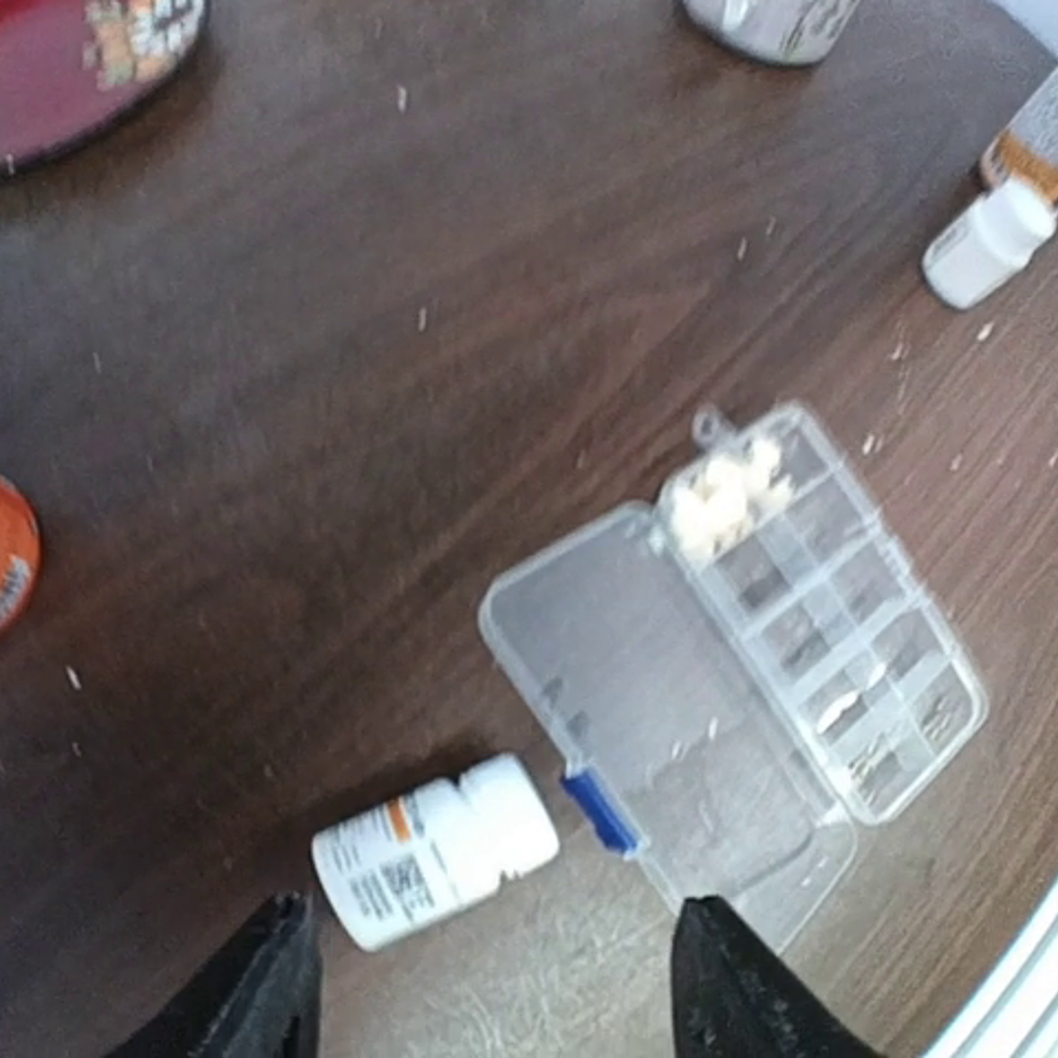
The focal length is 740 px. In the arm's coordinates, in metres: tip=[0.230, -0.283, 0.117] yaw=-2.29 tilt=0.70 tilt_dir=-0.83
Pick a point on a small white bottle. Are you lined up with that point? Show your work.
Small white bottle: pixel (433, 849)
Going straight down, the gripper lands at: (465, 858)
Error right in the picture ~ -0.008 m
Error up in the picture ~ 0.003 m
Picture right, in the arm's axes = (cos(yaw), sin(yaw)) = (cos(-2.29), sin(-2.29)) = (-0.659, -0.752)
Picture up, in the arm's axes = (-sin(yaw), cos(yaw)) = (0.752, -0.659)
Move = error right * picture right + error up * picture up = -0.008 * (-0.659, -0.752) + 0.003 * (0.752, -0.659) = (0.008, 0.004) m
Goal = tip + move = (0.230, -0.283) + (0.008, 0.004) = (0.238, -0.279) m
Distance to move = sqrt(0.008**2 + 0.004**2) = 0.009 m
Lined up (within 0.02 m)? 0.009 < 0.02, so yes
